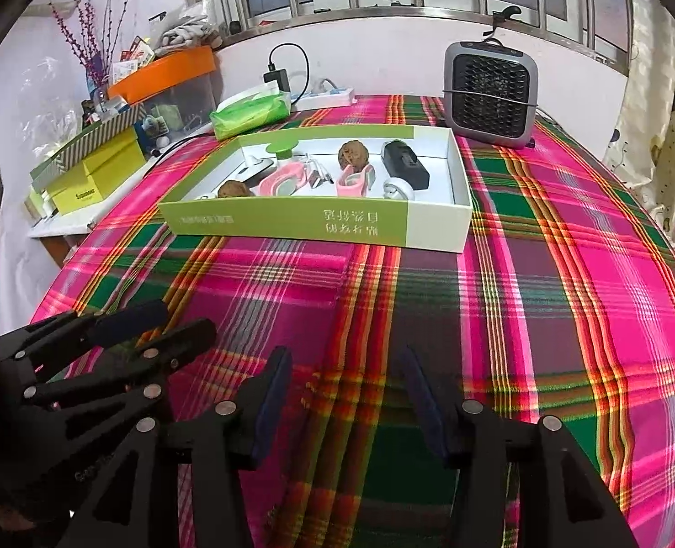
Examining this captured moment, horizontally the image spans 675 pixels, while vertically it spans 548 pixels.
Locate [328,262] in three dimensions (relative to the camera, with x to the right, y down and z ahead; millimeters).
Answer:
(-5, -7, 177)

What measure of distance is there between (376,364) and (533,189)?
0.226m

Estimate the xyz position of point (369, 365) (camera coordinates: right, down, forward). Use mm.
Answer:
(15, 42, 126)

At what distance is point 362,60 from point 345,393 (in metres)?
0.645

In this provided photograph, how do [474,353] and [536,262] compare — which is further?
[536,262]

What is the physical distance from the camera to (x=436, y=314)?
0.457ft

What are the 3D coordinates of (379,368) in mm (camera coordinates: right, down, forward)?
(19, 44, 124)

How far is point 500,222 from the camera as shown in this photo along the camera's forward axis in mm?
184

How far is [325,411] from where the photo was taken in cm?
11.3

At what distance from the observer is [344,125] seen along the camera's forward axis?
258mm

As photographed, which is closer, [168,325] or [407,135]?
[168,325]

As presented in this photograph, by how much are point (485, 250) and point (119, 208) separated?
0.457 m

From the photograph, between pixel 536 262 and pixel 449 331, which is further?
pixel 536 262

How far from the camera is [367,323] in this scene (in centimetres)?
14.2

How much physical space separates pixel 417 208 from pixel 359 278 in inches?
2.08

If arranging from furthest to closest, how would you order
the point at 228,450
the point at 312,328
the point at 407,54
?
the point at 407,54 > the point at 312,328 > the point at 228,450

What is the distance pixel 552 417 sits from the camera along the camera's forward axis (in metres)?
0.058

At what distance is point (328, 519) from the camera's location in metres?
0.079

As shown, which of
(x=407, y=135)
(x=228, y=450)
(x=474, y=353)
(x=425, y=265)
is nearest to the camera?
(x=228, y=450)

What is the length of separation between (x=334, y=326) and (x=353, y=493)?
0.271ft

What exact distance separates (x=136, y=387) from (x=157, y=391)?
0.018 m

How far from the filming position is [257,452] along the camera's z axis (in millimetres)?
63

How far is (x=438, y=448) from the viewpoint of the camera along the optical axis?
65mm
